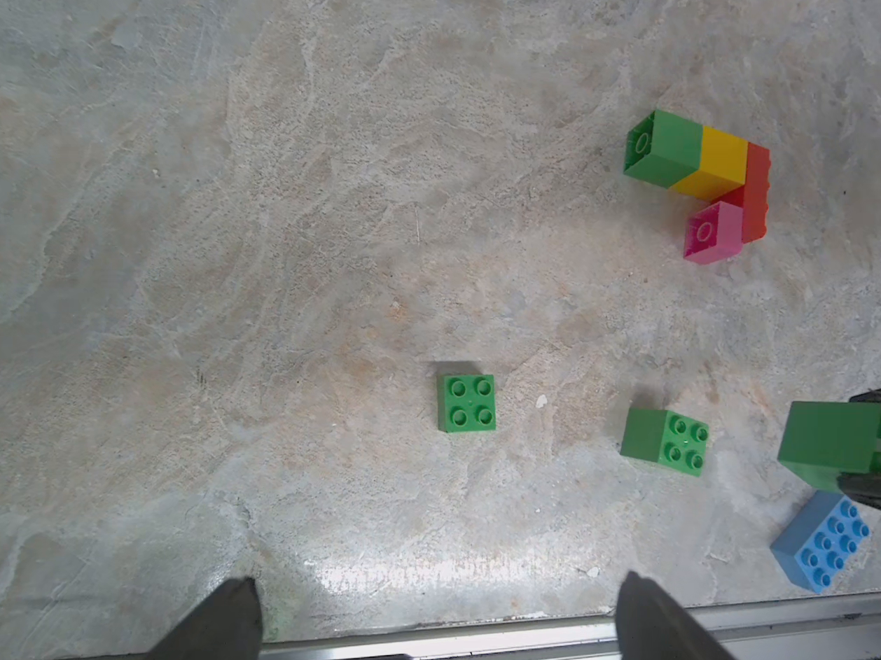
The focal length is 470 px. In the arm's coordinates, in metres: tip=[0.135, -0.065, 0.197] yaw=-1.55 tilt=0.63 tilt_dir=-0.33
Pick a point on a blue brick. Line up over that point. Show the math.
Blue brick: pixel (819, 539)
Spot straight below the gripper: (362, 462)
Offset right in the image ≈ 0.315 m
Offset up in the image ≈ -0.058 m
Image right, in the arm's axes = (cos(yaw), sin(yaw)) = (cos(-1.55), sin(-1.55)) = (0.021, -1.000)
Image up, in the arm's axes = (-sin(yaw), cos(yaw)) = (1.000, 0.021)
Move = offset right × image right + offset up × image up = 0.315 × (0.021, -1.000) + (-0.058) × (1.000, 0.021) = (-0.051, -0.316) m
Target = tip + move = (0.135, -0.065) + (-0.051, -0.316) = (0.084, -0.381) m
Distance to move = √((-0.051)² + (-0.316)²) = 0.320 m
Already lined up (within 0.02 m)? 0.320 ≥ 0.02, so no
